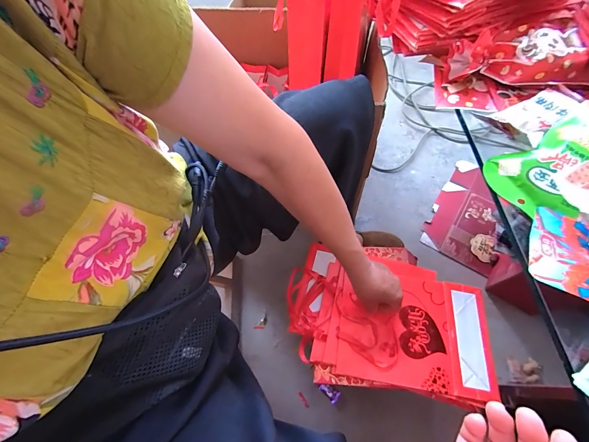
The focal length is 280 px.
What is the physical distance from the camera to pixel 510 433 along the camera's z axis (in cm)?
21.6

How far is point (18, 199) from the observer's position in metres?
0.169

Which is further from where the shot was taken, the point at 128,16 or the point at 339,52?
the point at 339,52

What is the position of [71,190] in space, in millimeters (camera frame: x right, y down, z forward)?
(-154, -21, 191)

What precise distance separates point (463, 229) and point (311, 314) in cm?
58.8

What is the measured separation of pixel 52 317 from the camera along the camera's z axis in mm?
191

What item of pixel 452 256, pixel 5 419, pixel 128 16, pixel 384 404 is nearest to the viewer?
pixel 128 16

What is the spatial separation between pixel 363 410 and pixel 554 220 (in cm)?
54.5

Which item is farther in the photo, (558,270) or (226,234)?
(226,234)

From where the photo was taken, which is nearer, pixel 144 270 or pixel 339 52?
pixel 144 270

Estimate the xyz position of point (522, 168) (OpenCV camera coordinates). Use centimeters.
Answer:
(26.6, -6.1, 32.3)

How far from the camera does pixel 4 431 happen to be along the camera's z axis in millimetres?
181

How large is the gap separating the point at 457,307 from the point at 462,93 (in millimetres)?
369

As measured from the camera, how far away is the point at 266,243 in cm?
83.0

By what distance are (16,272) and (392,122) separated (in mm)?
1112

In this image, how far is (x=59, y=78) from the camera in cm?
16.5

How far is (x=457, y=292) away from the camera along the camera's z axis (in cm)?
52.2

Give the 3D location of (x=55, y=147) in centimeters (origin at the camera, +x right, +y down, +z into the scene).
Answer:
(-15.4, -4.8, 17.9)

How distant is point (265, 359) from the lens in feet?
2.240

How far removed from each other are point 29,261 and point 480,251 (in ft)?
3.058

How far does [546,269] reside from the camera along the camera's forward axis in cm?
25.4

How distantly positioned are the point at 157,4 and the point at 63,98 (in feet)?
0.270

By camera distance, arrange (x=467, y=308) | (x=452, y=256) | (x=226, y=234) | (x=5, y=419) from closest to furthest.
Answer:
(x=5, y=419) → (x=226, y=234) → (x=467, y=308) → (x=452, y=256)
